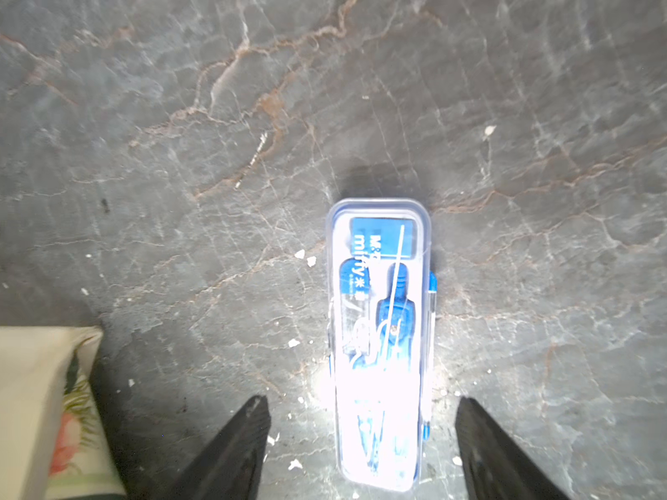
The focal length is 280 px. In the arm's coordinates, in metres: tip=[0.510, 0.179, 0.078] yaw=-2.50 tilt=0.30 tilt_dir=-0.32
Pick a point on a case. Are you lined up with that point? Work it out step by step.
Case: pixel (382, 282)
Spot straight below the gripper: (387, 335)
Gap right in the image ~ -0.002 m
Gap up in the image ~ 0.027 m
Image right, in the arm's axes = (cos(yaw), sin(yaw)) = (cos(-2.50), sin(-2.50)) = (-0.801, -0.598)
Image up, in the arm's axes = (-sin(yaw), cos(yaw)) = (0.598, -0.801)
Move = gap right * image right + gap up * image up = -0.002 * (-0.801, -0.598) + 0.027 * (0.598, -0.801) = (0.018, -0.020) m
Goal = tip + move = (0.510, 0.179) + (0.018, -0.020) = (0.528, 0.159) m
Distance to move = sqrt(0.018**2 + (-0.020)**2) = 0.027 m
Lined up (within 0.02 m)? 0.027 >= 0.02, so no
